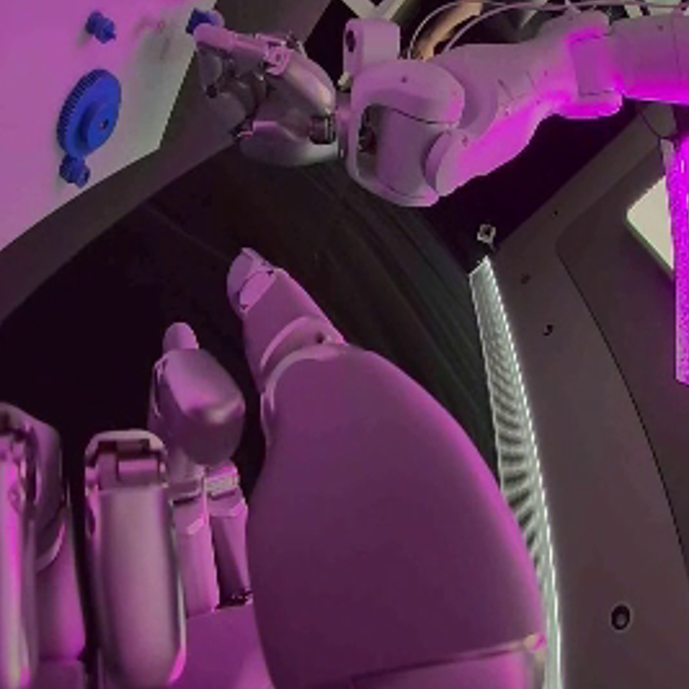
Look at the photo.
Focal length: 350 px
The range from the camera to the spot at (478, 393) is 1.94 metres.
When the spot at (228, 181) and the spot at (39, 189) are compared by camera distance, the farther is the spot at (228, 181).
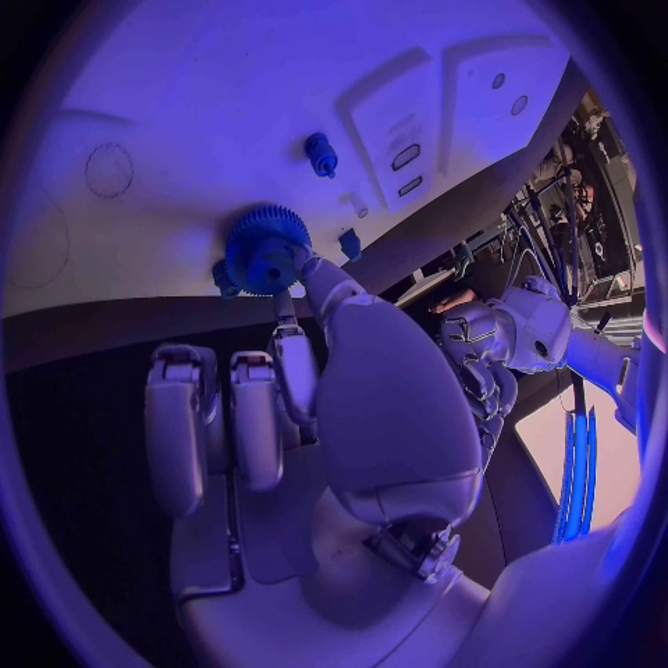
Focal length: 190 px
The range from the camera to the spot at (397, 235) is 0.24 metres.
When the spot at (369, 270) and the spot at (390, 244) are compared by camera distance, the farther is the spot at (369, 270).
